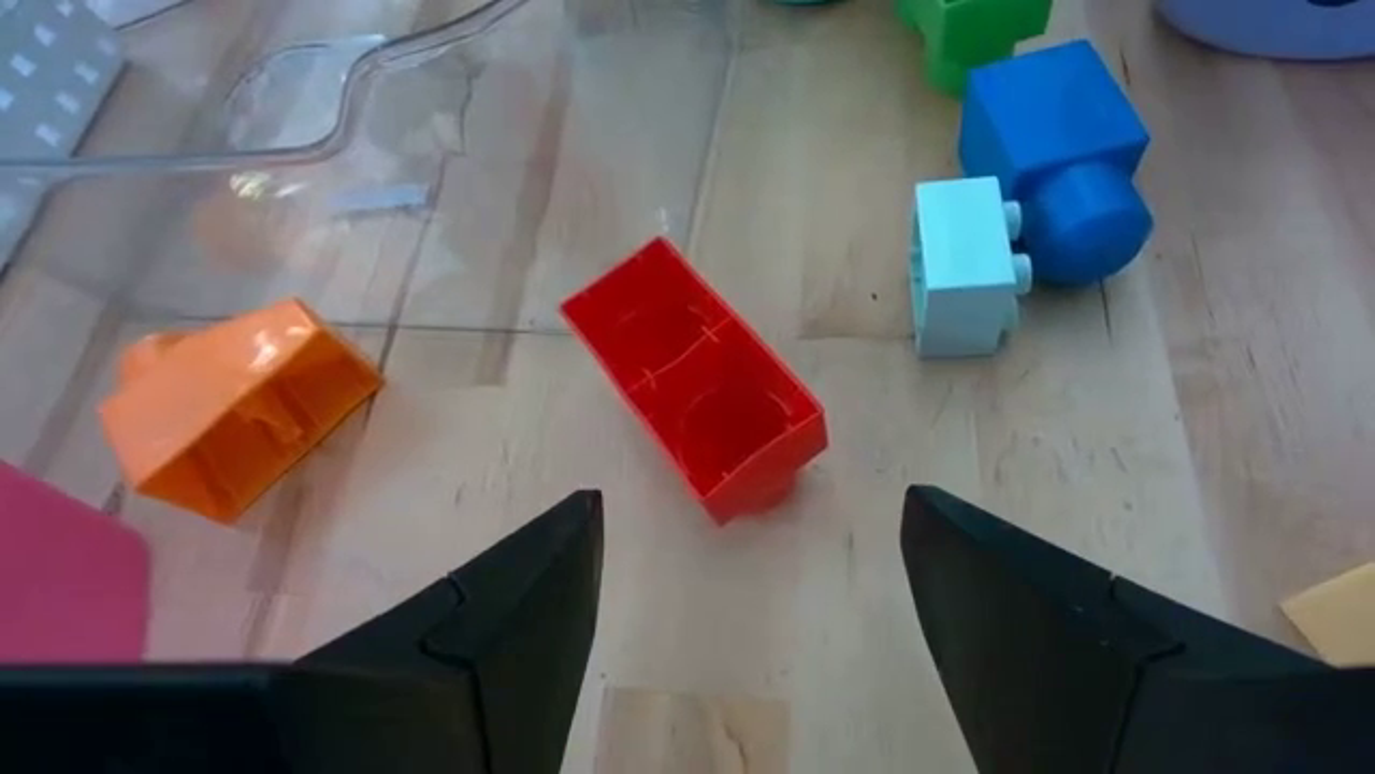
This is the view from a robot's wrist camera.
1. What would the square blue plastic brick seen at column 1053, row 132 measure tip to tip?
Maybe 2.4 inches.
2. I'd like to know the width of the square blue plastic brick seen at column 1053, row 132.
It measures about 1.4 inches.
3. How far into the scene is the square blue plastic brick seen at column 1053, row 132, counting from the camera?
6.6 inches.
